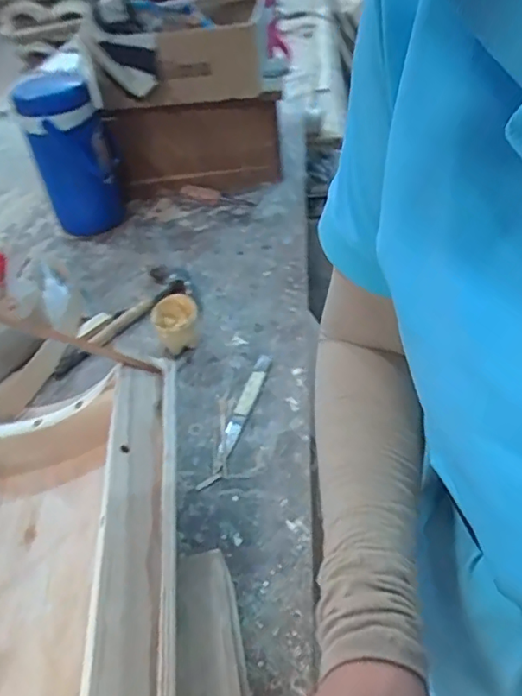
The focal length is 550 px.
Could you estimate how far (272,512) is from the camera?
520 millimetres

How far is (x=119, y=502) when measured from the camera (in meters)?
0.40

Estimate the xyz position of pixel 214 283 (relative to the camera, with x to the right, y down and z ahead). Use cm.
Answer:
(-6.8, -9.5, 81.0)

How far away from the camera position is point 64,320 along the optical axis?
0.72 metres

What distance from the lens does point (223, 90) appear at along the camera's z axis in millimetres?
857

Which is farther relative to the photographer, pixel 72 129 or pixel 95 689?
pixel 72 129

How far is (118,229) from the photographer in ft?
3.14

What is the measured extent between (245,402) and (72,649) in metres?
0.29

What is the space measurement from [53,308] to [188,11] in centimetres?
51.5

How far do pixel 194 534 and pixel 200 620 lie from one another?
12.3cm

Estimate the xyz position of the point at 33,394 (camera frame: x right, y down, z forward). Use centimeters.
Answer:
(-27.3, 5.6, 65.8)

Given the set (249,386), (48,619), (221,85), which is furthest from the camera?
(221,85)

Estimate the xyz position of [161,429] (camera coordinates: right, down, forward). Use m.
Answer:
(-0.085, 0.070, 0.469)

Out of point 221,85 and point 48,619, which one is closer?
point 48,619

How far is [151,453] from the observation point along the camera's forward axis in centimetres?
44.5

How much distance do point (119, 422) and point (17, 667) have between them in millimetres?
198

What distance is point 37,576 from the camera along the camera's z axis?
1.553 ft

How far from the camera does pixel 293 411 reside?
23.94 inches

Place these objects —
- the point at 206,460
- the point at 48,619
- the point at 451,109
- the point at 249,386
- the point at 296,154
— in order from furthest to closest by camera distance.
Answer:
the point at 296,154, the point at 249,386, the point at 206,460, the point at 48,619, the point at 451,109

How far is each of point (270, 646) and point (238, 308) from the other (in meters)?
0.45

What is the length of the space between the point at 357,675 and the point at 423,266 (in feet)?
0.55

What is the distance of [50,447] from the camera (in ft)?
1.83

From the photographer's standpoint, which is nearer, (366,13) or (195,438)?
(366,13)
